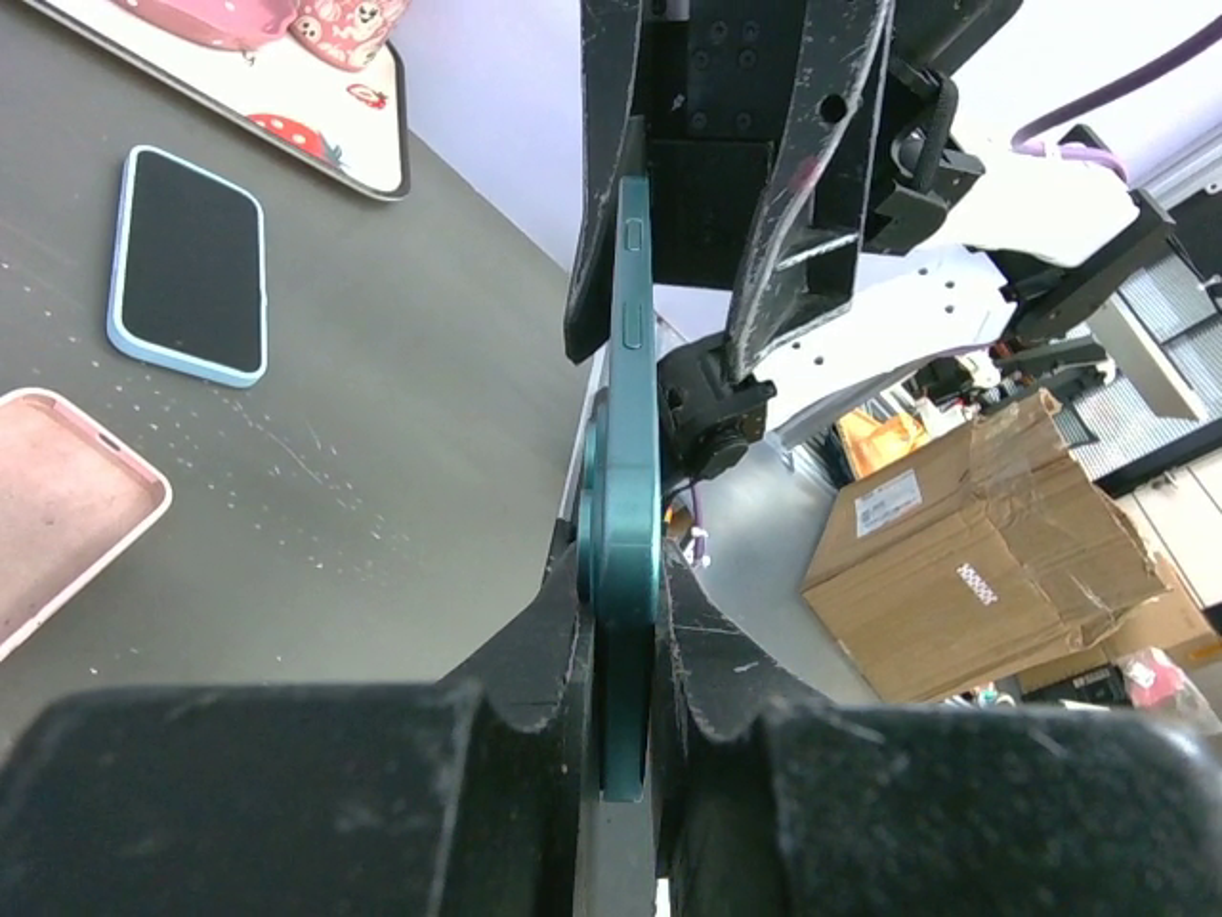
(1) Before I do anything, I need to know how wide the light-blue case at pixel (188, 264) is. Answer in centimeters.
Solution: 7.9 centimeters
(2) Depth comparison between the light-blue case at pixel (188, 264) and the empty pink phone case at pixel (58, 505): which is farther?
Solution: the light-blue case
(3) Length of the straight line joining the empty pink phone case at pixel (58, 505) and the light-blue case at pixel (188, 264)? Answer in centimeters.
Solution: 16.1 centimeters
